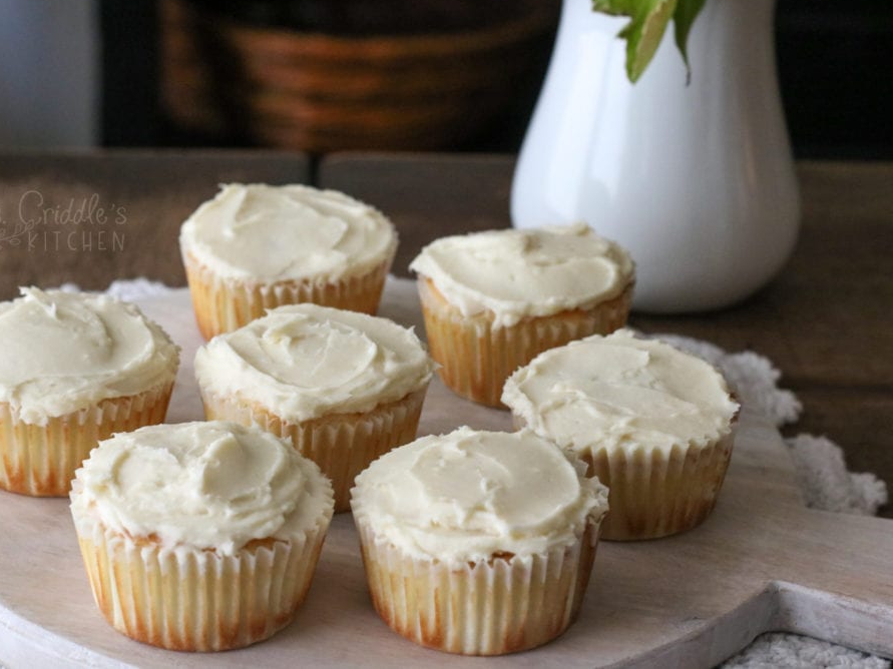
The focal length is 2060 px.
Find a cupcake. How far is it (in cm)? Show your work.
Position in the image: (199, 533)
Edge pixels: (76, 529), (323, 537)
Size in pixels = sqrt((323 - 76)^2 + (537 - 529)^2) = 247 px
Real size: about 6.6 cm
Distance = focal length * real size / size in pixels = 2060 * 6.6 / 247 = 55.0 cm
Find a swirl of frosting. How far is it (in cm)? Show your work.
Position in the image: (200, 487)
Edge pixels: (75, 483), (332, 491)
Size in pixels = sqrt((332 - 75)^2 + (491 - 483)^2) = 257 px
Real size: about 6.9 cm
Distance = focal length * real size / size in pixels = 2060 * 6.9 / 257 = 55.3 cm
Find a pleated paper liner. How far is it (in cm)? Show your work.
Position in the image: (198, 587)
Edge pixels: (91, 585), (307, 589)
Size in pixels = sqrt((307 - 91)^2 + (589 - 585)^2) = 216 px
Real size: about 5.7 cm
Distance = focal length * real size / size in pixels = 2060 * 5.7 / 216 = 54.4 cm
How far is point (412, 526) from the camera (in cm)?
54.9
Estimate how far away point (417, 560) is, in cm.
54.5
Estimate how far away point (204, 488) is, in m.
0.547
